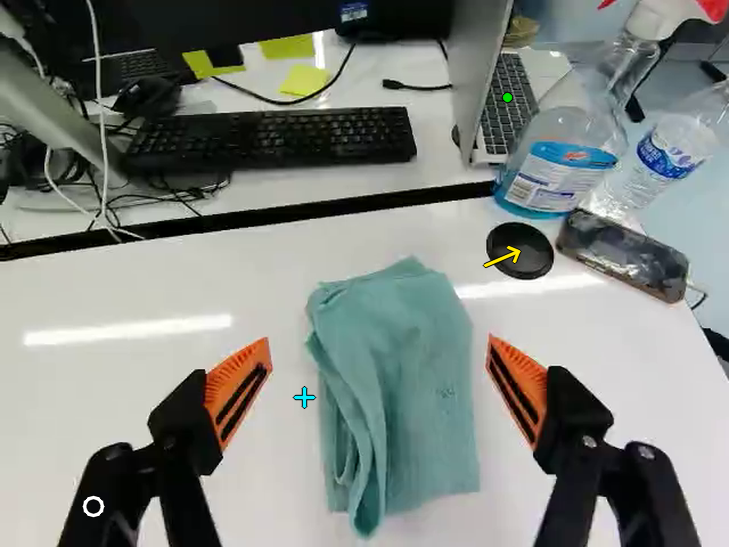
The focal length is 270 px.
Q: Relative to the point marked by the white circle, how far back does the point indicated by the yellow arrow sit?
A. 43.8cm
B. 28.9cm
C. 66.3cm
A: B
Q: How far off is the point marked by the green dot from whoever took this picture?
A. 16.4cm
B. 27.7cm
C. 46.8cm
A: C
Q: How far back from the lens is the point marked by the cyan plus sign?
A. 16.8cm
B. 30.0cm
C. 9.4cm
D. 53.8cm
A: B
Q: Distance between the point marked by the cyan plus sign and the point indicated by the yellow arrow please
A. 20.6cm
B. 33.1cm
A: B
